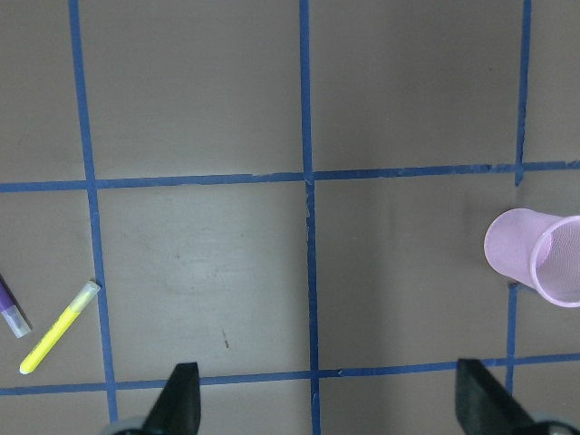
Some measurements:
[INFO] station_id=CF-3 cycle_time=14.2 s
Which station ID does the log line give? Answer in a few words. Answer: CF-3
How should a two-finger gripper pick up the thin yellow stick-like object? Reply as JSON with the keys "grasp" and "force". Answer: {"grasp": "close the fingers across its narrow width, near the middle", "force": "gentle"}
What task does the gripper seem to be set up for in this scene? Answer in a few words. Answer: Picking up objects from a tabletop
Say the depth of the cup at pixel x=534, y=256. A rough figure will do. Answer: 389 mm
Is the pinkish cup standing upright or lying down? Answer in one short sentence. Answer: The cup is lying on its side.
nearer the camera? the spot at x=44, y=287 or the spot at x=487, y=400 Answer: the spot at x=487, y=400
